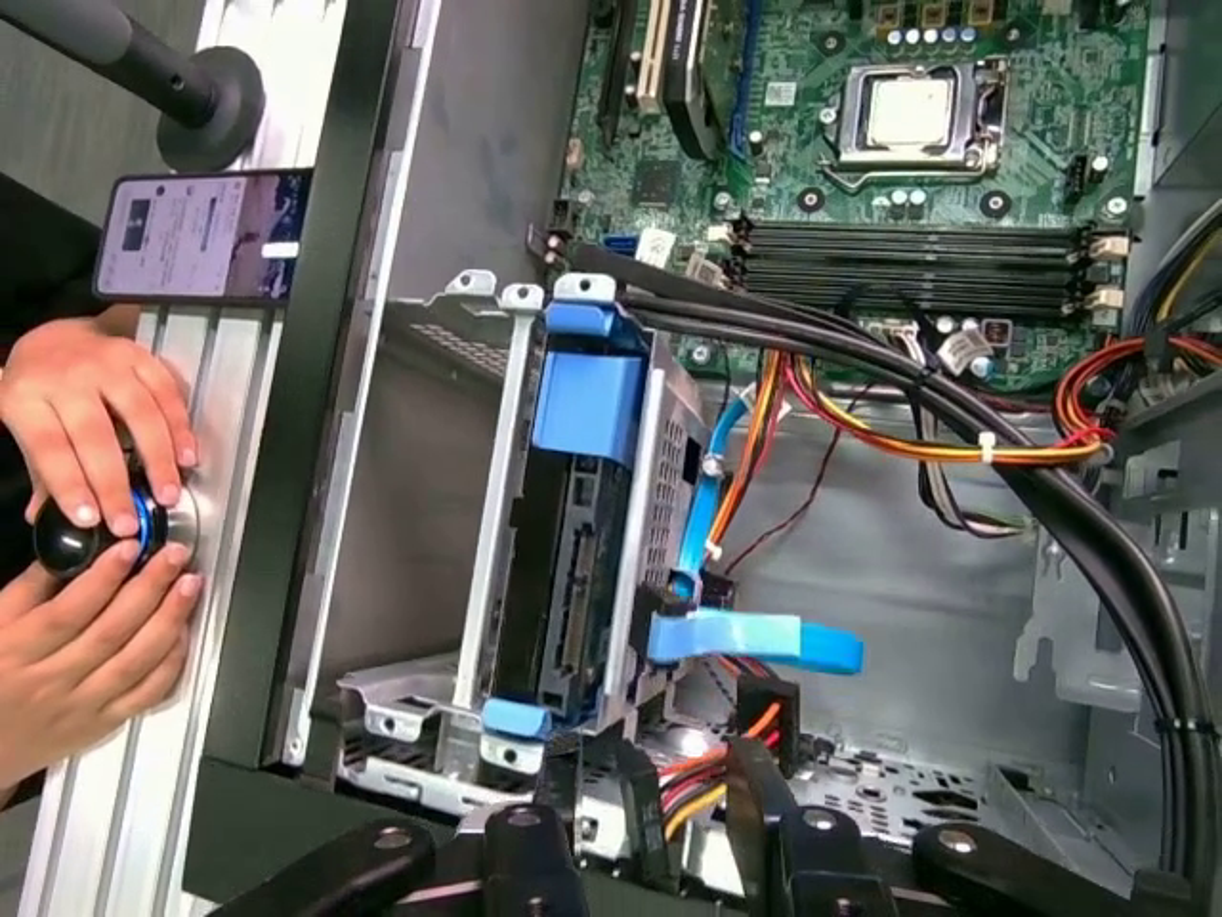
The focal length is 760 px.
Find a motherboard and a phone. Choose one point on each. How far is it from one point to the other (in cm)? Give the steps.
Motherboard: at (821, 153), depth ≈ 33.5 cm
Phone: at (214, 237), depth ≈ 43.9 cm
Offset across the image ≈ 32.6 cm
Depth offset = 43.9 - 33.5 = 10.4 cm
Total distance = sqrt(offset across the image^2 + depth offset^2) = sqrt(32.6^2 + 10.4^2) = 34.2 cm
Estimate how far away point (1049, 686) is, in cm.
29.9
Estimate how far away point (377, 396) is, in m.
0.251
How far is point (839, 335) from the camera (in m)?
0.260
